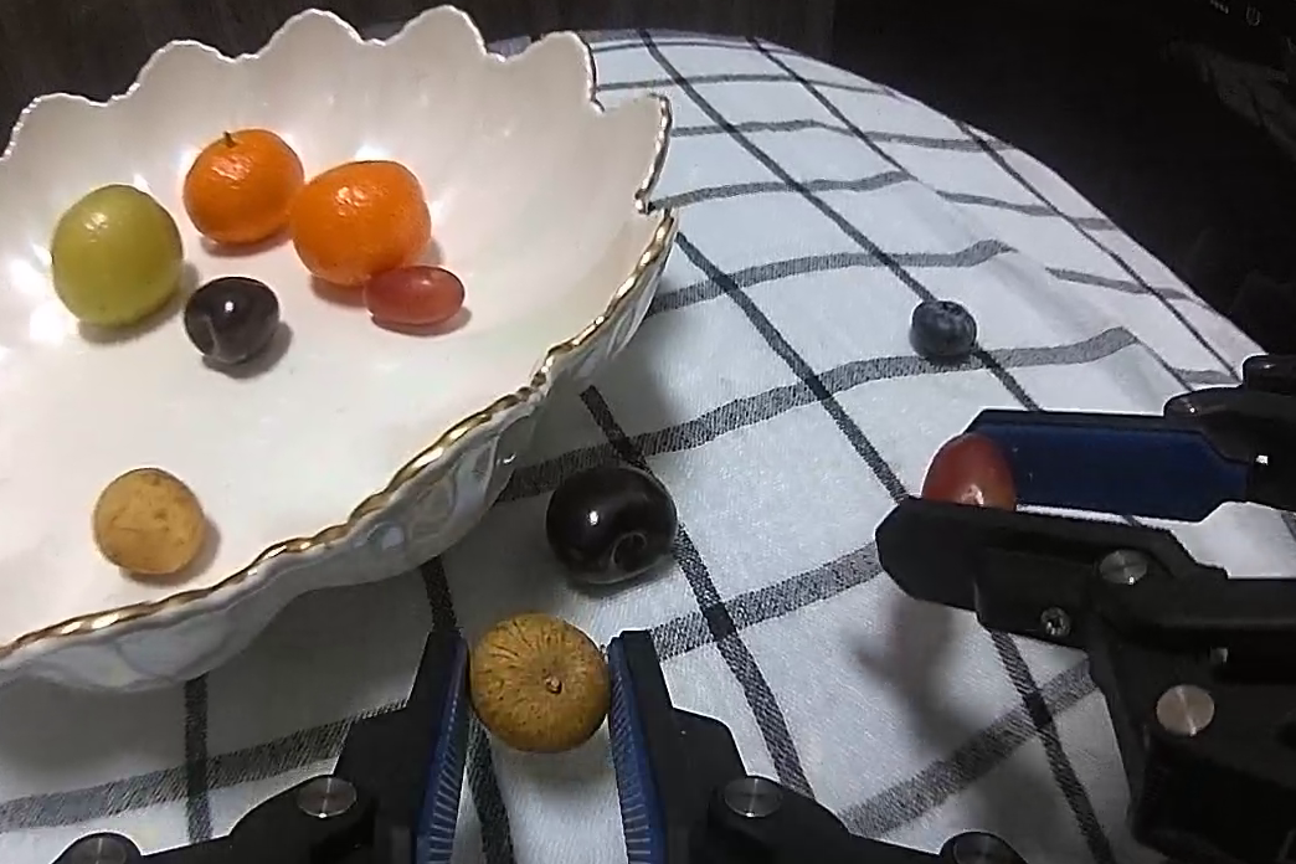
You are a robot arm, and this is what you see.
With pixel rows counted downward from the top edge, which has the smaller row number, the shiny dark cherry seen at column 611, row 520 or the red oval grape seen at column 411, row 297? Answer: the red oval grape
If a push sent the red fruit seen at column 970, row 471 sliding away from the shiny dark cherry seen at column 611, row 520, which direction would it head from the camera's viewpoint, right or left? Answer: right
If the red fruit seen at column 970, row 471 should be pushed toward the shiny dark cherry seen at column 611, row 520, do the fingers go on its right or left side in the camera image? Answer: right
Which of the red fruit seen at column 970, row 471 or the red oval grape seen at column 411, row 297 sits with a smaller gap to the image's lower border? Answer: the red fruit
